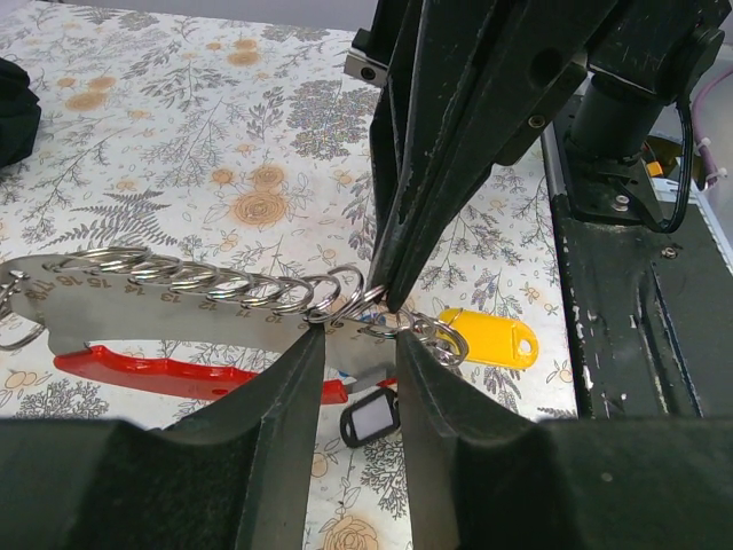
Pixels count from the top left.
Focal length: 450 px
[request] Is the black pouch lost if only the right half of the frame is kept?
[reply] yes
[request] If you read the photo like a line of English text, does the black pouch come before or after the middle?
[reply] before
